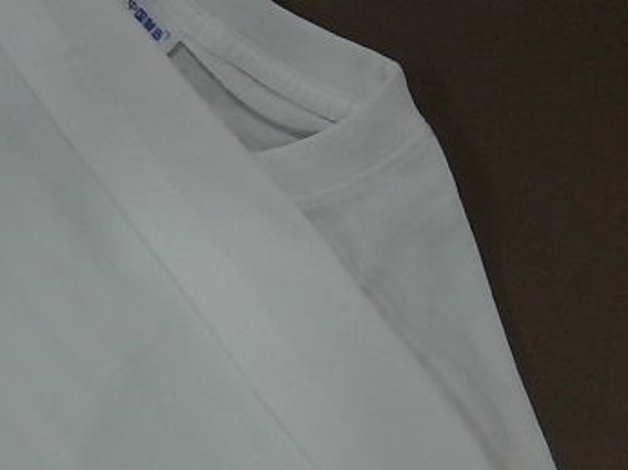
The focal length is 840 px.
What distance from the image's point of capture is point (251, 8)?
296 mm

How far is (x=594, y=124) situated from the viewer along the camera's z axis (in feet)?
0.956

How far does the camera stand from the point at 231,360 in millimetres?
303

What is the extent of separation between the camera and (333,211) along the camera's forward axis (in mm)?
302

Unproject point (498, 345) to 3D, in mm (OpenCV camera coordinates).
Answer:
(64, 39, 301)

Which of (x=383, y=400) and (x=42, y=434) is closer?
(x=383, y=400)

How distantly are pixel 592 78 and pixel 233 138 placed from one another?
0.123 meters

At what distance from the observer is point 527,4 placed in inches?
11.36

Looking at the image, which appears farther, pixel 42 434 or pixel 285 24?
pixel 42 434

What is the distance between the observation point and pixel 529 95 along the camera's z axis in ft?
0.961

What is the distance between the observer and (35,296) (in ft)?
1.054

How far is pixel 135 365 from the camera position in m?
0.313

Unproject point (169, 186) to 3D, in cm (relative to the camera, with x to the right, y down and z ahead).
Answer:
(-5.3, -1.8, 30.2)

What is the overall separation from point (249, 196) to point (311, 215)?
0.023 meters

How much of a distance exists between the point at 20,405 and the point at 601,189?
0.763 feet

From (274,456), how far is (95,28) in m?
0.170

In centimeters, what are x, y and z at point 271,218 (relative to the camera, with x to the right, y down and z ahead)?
(-1.5, -0.6, 30.0)

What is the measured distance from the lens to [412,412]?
0.297 m

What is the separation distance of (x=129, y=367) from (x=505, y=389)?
0.137 meters

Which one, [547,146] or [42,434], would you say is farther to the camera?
[42,434]
